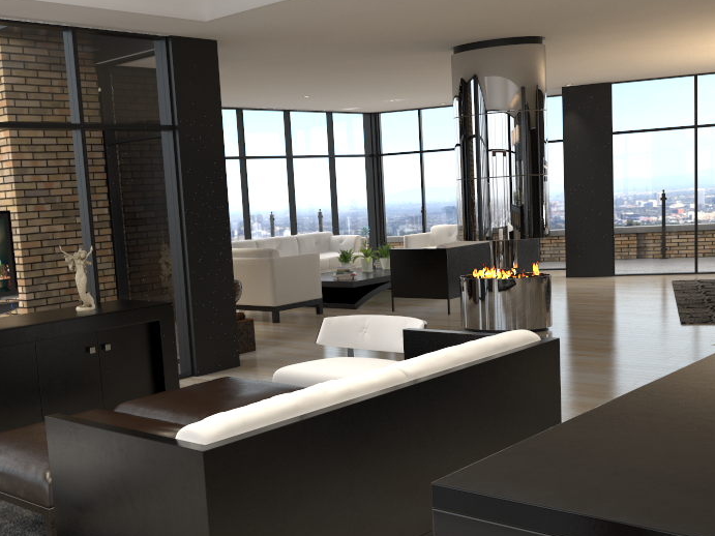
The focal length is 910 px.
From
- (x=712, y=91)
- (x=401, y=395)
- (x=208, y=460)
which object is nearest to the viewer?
(x=208, y=460)

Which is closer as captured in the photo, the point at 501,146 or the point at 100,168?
the point at 100,168

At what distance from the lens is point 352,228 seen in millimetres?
15275

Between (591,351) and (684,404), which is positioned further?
(591,351)

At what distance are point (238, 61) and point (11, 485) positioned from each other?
6060 millimetres

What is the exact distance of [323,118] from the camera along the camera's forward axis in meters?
14.7

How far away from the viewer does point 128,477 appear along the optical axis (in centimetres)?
269

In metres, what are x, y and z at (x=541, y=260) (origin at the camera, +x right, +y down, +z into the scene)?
(2.96, -0.11, 14.99)

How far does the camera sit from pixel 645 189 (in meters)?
13.3

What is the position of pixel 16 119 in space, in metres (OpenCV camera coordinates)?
(-2.38, -1.04, 6.29)

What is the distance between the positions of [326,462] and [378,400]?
0.31 metres

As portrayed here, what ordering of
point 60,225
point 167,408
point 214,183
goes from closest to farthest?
point 167,408 < point 60,225 < point 214,183

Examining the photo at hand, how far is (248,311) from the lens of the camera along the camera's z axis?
1160 cm

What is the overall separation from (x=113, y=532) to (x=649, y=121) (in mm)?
11832

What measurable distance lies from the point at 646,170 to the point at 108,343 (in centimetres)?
940

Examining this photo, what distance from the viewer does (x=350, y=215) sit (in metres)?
15.2

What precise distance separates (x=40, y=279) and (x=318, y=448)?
167 inches

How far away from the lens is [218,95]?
24.9 ft

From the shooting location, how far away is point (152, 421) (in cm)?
397

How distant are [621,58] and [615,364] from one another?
4.84m

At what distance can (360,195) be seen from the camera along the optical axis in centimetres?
1543

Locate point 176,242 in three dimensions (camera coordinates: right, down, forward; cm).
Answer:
(-148, -21, 739)

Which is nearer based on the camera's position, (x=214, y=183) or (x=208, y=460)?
(x=208, y=460)
